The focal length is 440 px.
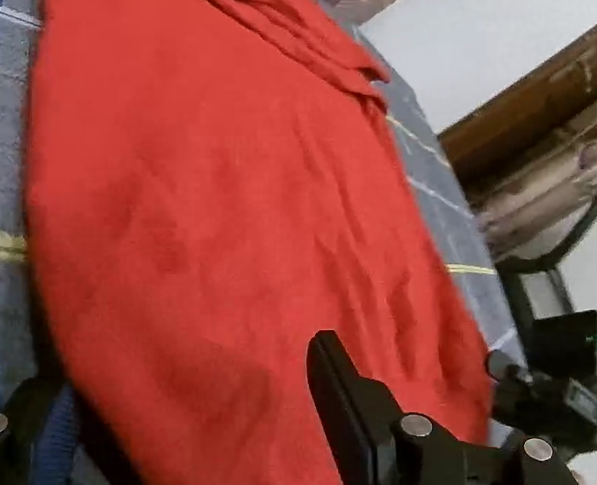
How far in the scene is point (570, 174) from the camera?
49.39 inches

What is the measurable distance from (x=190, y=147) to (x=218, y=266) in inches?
2.24

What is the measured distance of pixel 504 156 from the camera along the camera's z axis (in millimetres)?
1351

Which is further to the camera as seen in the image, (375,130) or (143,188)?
(375,130)

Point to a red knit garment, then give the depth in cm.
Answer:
(220, 178), 19.4 cm

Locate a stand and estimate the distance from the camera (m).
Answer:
(558, 380), 0.349 m

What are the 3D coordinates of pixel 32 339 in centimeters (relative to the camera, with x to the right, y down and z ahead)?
(-7.2, 2.8, 10.4)

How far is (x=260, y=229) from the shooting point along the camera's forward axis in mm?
202

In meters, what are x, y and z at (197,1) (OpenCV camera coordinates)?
(-0.065, -0.171, 0.273)

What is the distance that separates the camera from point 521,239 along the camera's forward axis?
5.566 ft

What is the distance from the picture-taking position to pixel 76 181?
13.0cm

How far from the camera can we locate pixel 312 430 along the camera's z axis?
0.17m

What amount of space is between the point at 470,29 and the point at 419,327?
2.369 ft

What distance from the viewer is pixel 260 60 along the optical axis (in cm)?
30.0

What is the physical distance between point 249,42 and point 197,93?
115 mm

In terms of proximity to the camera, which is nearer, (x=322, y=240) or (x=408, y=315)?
(x=322, y=240)

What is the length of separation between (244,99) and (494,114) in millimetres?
1073

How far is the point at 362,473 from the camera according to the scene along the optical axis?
0.259 feet

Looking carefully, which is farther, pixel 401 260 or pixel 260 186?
pixel 401 260
